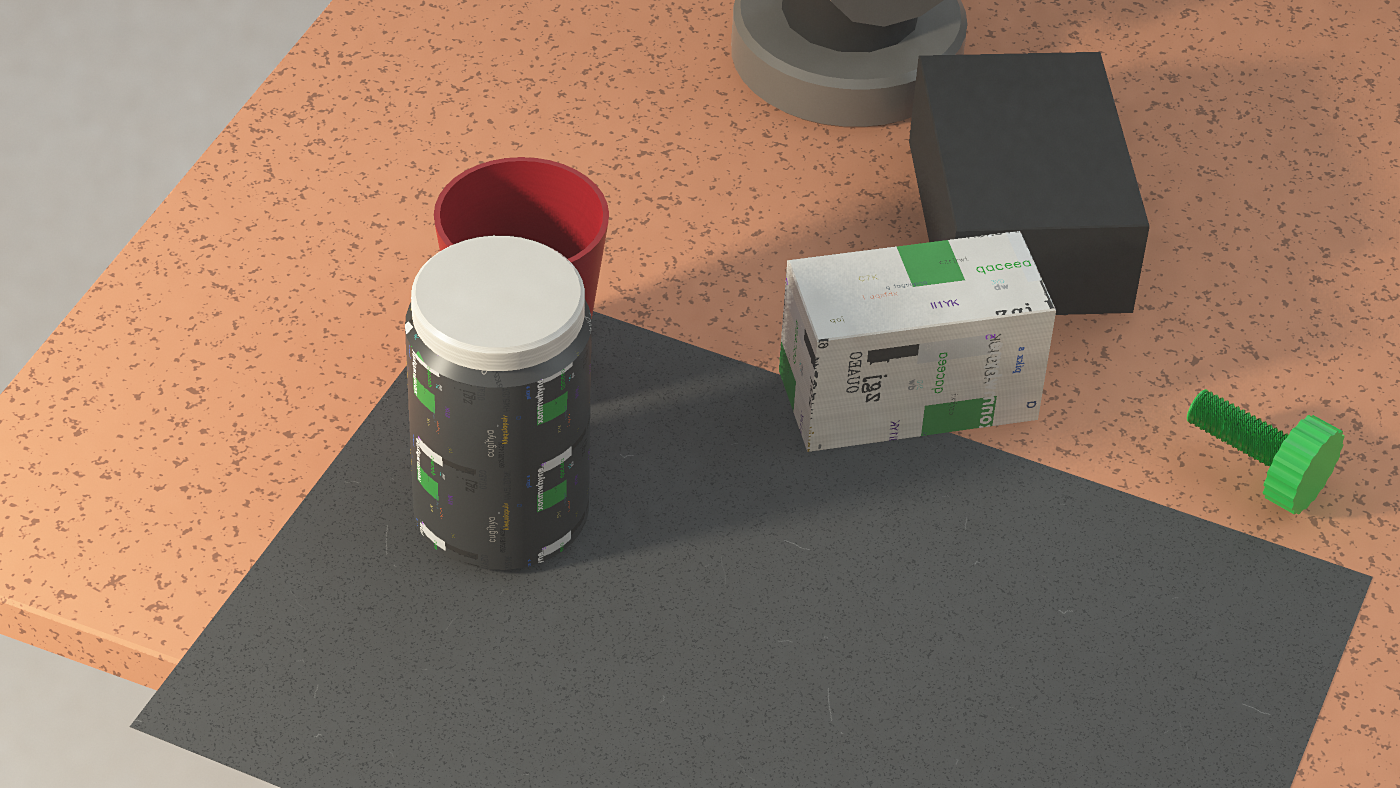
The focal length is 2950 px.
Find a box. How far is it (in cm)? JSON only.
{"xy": [914, 340], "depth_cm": 146.2}
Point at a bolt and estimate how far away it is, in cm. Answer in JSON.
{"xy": [1284, 454], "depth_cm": 145.8}
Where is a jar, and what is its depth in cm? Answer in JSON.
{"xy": [499, 402], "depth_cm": 134.9}
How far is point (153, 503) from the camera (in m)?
1.461
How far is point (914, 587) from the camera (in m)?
1.440
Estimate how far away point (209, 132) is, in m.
2.792
